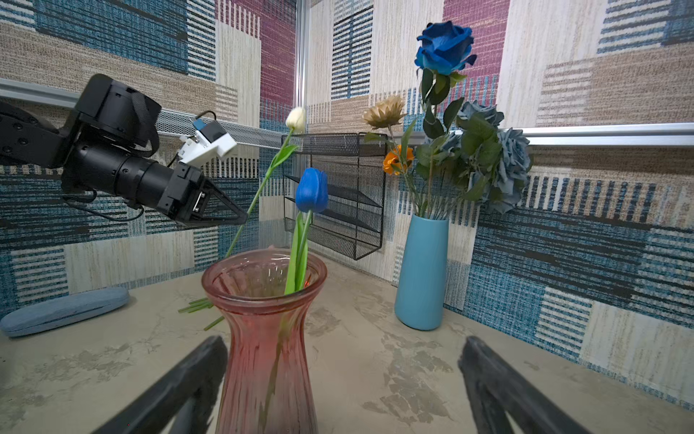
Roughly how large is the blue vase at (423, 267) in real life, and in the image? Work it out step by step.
Real size ≈ 21.1 cm
Opposite edges: (416, 329), (430, 219)
Size in the image = √((430 - 416)² + (329 - 219)²) = 111 px
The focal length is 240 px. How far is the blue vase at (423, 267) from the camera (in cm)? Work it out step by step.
Distance from the camera = focal length · real size / size in the image = 240 · 21.1 / 111 = 45.6 cm
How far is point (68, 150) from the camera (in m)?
0.28
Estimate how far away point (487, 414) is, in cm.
8.1
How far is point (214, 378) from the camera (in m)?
0.09
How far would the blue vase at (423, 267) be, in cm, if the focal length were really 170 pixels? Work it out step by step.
Distance from the camera = focal length · real size / size in the image = 170 · 21.1 / 111 = 32.3 cm
